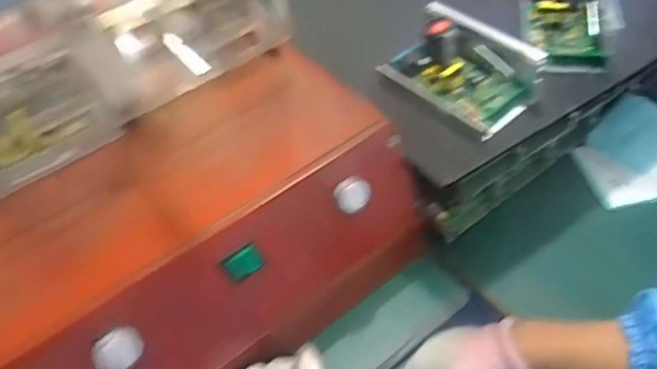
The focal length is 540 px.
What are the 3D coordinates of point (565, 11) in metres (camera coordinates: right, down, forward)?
(0.235, -0.172, 0.518)

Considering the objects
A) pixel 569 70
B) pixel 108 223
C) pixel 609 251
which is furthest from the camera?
pixel 609 251

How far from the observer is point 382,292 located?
0.51 metres

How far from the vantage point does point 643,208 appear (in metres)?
0.54

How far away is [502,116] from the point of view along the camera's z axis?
0.47 meters

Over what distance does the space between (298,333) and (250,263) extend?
0.12 meters

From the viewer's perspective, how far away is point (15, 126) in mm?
445

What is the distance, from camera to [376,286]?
1.666 feet

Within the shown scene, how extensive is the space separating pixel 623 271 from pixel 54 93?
568 millimetres

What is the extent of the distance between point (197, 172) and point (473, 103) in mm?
244

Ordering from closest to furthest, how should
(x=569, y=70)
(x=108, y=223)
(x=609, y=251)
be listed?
(x=108, y=223), (x=569, y=70), (x=609, y=251)

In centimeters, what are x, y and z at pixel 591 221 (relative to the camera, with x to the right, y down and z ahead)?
(27.8, 3.9, 54.7)

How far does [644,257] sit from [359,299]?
314 mm

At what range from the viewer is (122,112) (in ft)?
1.50

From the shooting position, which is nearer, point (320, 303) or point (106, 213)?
point (106, 213)

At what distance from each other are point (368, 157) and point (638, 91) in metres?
0.36

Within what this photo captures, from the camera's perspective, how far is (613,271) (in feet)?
1.80

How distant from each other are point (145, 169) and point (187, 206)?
0.05 metres

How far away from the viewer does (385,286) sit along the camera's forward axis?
511 millimetres

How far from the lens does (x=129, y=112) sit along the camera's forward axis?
0.46 meters

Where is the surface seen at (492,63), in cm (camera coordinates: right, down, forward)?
(15.0, -11.0, 48.3)

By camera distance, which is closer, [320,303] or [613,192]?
[320,303]
